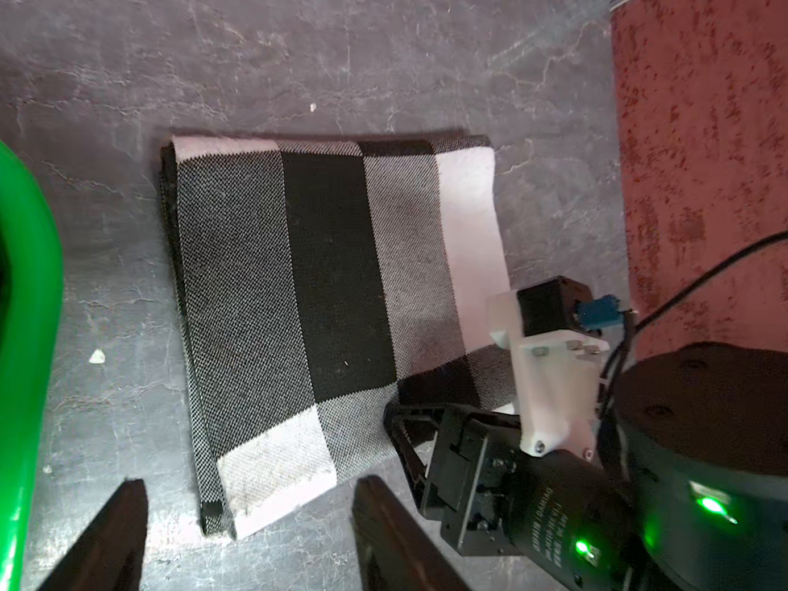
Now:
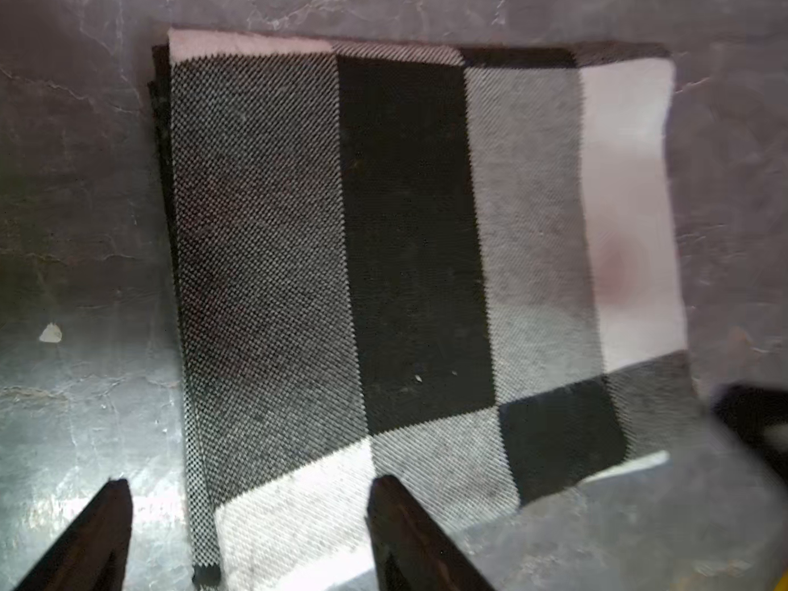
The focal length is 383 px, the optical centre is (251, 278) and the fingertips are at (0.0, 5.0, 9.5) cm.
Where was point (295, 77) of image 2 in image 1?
[256, 167]
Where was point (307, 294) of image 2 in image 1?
[270, 310]
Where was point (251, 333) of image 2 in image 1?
[234, 337]
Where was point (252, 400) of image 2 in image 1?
[238, 383]
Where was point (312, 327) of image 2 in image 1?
[275, 331]
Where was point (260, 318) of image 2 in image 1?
[239, 327]
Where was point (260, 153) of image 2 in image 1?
[235, 217]
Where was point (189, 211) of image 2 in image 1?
[191, 258]
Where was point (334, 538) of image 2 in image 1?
[297, 472]
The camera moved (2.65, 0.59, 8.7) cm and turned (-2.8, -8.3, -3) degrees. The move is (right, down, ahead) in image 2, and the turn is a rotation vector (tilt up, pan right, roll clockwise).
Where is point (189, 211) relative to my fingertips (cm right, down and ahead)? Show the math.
Same point in image 1: (191, 258)
Lens distortion: small
Corrected for the turn = (191, 258) rotated by (2.8, 8.3, 3) degrees = (248, 238)
Parallax in x = 248 − 189 = 59 px
Pixels from centre = 248 − 251 = -3 px
Depth = (focal length × move right − pixels from centre × move ahead) ÷ parallax = (383 × 2.65 − (-3) × 8.7) ÷ 59 = (1014.95 − (-26.1)) ÷ 59 = 1041.05 ÷ 59 = 17.6 cm
Right of the camera ≈ -2.9 cm
Down from the camera ≈ -2.9 cm
From the fingertips = (right, down, depth) − fingertips = (-2.9, -2.9, 17.6) − (0.0, 5.0, 9.5) = (-2.9, -7.9, 8.1) cm
Would the fingertips close on that exact spot? no
